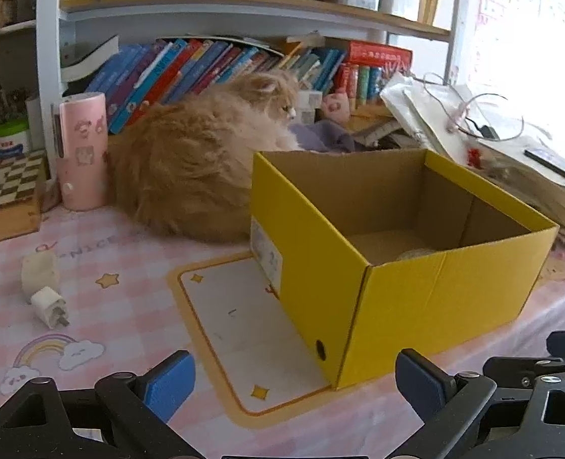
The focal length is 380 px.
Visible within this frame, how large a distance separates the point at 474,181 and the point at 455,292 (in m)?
0.195

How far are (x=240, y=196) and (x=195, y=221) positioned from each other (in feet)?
0.203

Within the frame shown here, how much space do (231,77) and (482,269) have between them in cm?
68.2

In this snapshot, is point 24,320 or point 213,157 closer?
point 24,320

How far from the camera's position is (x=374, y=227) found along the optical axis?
497 mm

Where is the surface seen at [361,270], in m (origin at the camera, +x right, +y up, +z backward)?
(0.047, -0.024, -0.218)

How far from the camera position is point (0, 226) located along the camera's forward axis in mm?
415

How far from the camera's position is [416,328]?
0.267m

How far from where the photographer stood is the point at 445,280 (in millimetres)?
249

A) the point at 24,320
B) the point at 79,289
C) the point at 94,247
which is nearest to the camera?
the point at 24,320

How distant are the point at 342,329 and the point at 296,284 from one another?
0.080m

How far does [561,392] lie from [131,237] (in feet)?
1.521

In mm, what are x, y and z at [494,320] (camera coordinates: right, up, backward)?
(213, -89, -328)

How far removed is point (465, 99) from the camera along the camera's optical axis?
860 mm

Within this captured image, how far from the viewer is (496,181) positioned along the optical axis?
0.656 m

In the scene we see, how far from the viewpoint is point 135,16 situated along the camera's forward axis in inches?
29.72

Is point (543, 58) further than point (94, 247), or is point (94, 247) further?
point (543, 58)

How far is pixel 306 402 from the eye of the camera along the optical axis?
0.261 m

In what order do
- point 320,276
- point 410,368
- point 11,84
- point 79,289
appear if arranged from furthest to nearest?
1. point 11,84
2. point 79,289
3. point 320,276
4. point 410,368

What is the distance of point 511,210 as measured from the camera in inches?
13.92

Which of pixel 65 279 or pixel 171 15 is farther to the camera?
pixel 171 15

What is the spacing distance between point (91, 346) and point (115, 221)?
0.767 ft

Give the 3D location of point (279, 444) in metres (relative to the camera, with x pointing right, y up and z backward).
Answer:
(-0.003, -0.149, -0.231)
